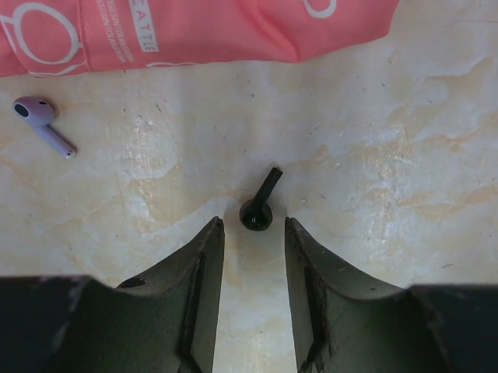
If the image were rotated by two quarter turns, would the pink bag near [50, 38] sit on the left or right? -> Right
If someone who confuses left with right were asked to point at the object on the left here, which would they point at, the pale purple earbud near [35, 110] or the black earbud near [254, 214]? -> The black earbud
From the camera's view, would pushing the pale purple earbud near [35, 110] on its left side make it slide toward the black earbud near [254, 214]? -> Yes
